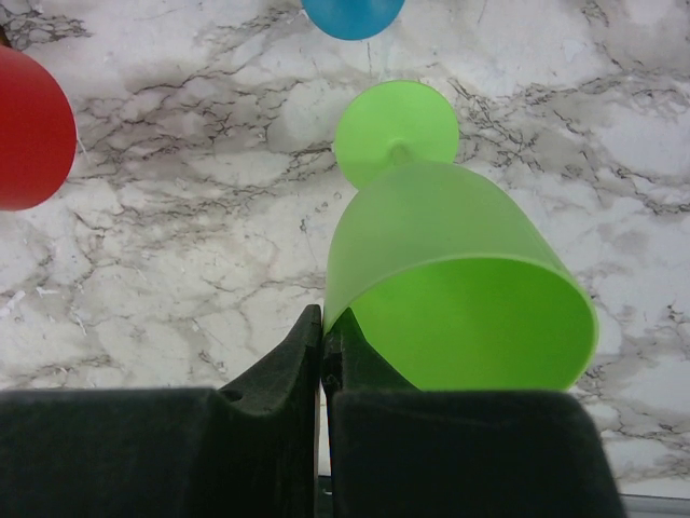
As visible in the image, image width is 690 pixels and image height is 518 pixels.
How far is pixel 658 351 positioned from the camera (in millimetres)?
364

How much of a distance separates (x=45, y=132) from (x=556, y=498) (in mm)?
244

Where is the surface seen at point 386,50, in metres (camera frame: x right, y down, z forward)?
(0.028, -0.147, 0.296)

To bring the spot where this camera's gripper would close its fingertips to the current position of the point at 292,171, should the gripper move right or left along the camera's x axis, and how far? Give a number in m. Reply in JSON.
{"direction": "left", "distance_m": 0.034}

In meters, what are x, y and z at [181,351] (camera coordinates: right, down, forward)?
(-0.145, 0.079, 0.372)

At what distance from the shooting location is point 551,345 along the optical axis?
14.6 cm

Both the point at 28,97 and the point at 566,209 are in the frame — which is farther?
the point at 566,209

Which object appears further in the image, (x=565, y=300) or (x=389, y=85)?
(x=389, y=85)

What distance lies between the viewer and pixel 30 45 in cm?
29.8

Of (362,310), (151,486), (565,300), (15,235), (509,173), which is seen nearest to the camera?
(151,486)

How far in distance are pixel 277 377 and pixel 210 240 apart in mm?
275

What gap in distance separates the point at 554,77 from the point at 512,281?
207 millimetres

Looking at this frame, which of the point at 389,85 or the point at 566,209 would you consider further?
the point at 566,209

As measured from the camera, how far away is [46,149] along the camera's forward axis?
201 mm

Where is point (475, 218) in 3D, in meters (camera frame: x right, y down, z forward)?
(0.037, -0.012, 0.123)

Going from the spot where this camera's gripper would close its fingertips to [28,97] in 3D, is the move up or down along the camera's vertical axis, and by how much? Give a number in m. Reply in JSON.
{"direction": "up", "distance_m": 0.092}

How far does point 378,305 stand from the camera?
0.613 ft

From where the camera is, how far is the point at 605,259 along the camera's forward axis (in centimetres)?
33.9

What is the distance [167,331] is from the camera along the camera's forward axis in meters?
0.366

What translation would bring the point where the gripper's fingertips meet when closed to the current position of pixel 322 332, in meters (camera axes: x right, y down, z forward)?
(0.000, 0.002, -0.031)

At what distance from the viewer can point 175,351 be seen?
37.2 centimetres

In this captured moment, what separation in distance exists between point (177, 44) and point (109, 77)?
56 millimetres

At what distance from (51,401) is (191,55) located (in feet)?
1.048

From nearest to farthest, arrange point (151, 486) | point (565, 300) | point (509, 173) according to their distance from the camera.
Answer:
point (151, 486) < point (565, 300) < point (509, 173)

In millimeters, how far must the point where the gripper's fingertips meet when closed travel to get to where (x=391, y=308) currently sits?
47

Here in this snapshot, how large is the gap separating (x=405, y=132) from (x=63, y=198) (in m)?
0.273

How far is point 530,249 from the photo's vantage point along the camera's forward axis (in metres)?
0.114
